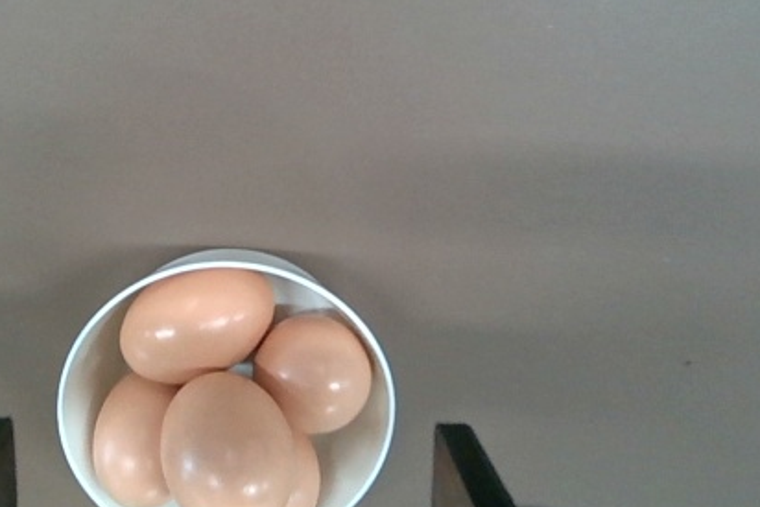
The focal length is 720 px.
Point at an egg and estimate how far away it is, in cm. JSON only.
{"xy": [229, 469], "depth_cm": 22.1}
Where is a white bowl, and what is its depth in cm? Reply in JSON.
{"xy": [353, 452], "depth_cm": 26.6}
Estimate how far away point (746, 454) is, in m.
0.312
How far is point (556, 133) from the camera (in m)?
0.274
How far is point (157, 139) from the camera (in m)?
0.271
